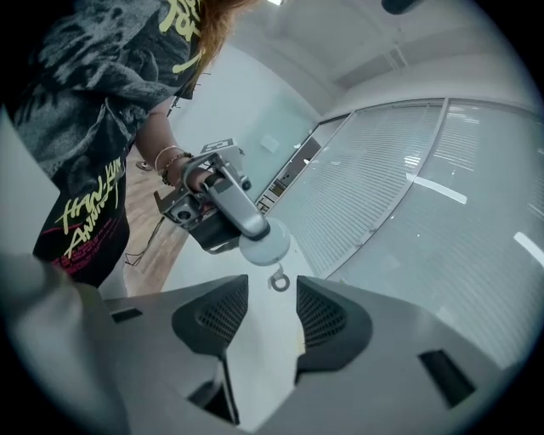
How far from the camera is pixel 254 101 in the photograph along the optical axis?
1.666 metres

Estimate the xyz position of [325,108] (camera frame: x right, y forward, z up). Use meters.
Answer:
(1.006, 1.890, 2.006)

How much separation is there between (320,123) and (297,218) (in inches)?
78.02

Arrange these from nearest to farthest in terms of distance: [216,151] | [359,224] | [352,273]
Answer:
[216,151] < [352,273] < [359,224]

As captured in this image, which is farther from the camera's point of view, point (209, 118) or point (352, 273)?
point (209, 118)

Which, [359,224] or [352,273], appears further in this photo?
[359,224]

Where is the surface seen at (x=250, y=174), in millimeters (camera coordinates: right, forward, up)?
(-374, 2103, 687)

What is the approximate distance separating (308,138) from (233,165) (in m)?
2.321

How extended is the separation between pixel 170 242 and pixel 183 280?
1.108 m

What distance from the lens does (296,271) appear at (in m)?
0.543

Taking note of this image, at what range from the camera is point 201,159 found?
154mm

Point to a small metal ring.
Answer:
(280,281)

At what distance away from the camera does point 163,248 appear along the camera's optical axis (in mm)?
895

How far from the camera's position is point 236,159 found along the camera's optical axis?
190 millimetres

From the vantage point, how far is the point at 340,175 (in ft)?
2.924

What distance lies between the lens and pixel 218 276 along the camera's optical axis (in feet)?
0.903

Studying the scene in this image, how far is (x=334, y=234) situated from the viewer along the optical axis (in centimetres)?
67.6

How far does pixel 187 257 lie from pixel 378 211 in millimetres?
773
